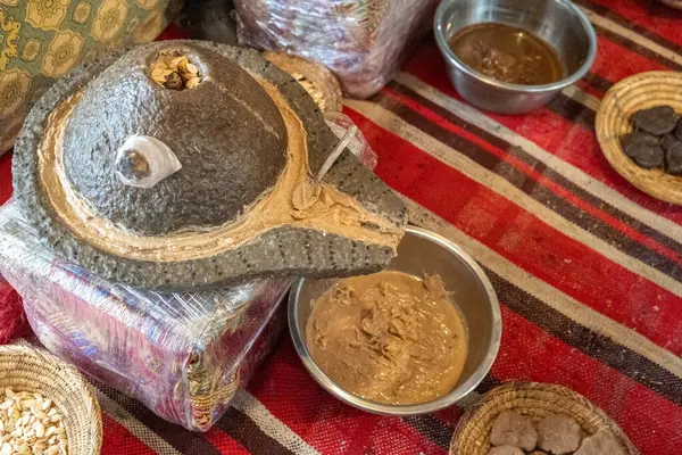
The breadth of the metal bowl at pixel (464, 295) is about 25 centimetres.
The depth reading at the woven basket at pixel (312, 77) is 144 centimetres.
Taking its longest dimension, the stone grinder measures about 37 centimetres.
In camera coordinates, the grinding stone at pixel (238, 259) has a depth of 101 centimetres.
